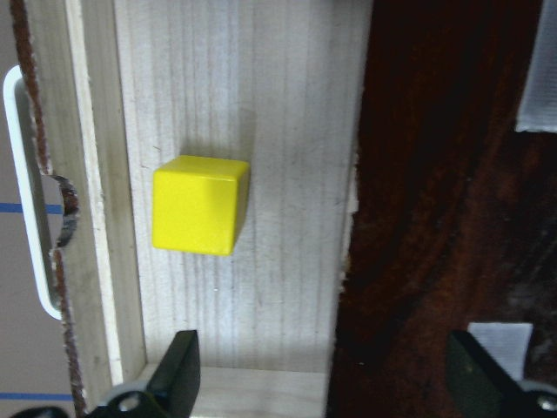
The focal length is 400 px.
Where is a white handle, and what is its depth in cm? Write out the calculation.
Pixel: (16, 104)
Opposite edges: (10, 70), (51, 315)
Span in pixels = sqrt((51 - 10)**2 + (315 - 70)**2) = 248 px
Physical span ~ 15.7 cm
Depth = focal length * physical span / span in pixels = 400 * 15.7 / 248 = 25.3 cm
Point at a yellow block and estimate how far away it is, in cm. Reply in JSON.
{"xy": [200, 192], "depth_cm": 22.7}
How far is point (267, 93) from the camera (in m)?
0.26
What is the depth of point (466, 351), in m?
0.13
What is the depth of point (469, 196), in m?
0.19
